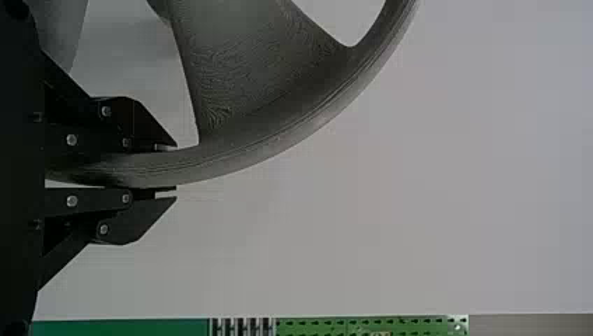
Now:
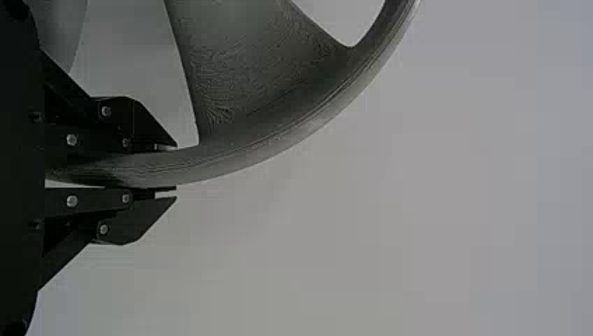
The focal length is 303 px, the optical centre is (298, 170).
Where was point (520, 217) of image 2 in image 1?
[475, 195]
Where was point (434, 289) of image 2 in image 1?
[404, 259]
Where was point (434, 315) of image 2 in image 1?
[405, 282]
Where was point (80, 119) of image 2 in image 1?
on the gripper
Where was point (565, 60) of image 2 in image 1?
[506, 60]
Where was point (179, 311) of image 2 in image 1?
[185, 289]
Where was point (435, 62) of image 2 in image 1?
[397, 65]
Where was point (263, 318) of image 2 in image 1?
[258, 291]
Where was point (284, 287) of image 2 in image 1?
[275, 264]
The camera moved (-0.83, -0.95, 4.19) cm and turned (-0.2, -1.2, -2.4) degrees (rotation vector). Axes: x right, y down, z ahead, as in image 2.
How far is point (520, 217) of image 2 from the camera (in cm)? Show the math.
Same point in image 1: (475, 195)
Lens distortion: small
With the camera's turn undone = (475, 195) rotated by (0.2, 1.2, 2.4) degrees = (482, 202)
Parallax in x = 482 − 520 = -38 px
Pixels from centre = 482 − 298 = 184 px
Depth = (focal length × move right − pixels from centre × move ahead) / parallax = (303 × (-0.83) − 184 × 4.19) / (-38) = (-251.49 − 770.96) / (-38) = -1022.45 / (-38) = 26.9 cm
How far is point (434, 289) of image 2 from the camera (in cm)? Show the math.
Same point in image 1: (404, 259)
Lens distortion: small
With the camera's turn undone = (404, 259) rotated by (0.2, 1.2, 2.4) degrees = (407, 263)
Parallax in x = 407 − 434 = -27 px
Pixels from centre = 407 − 298 = 109 px
Depth = (focal length × move right − pixels from centre × move ahead) / parallax = (303 × (-0.83) − 109 × 4.19) / (-27) = (-251.49 − 456.71) / (-27) = -708.2 / (-27) = 26.2 cm
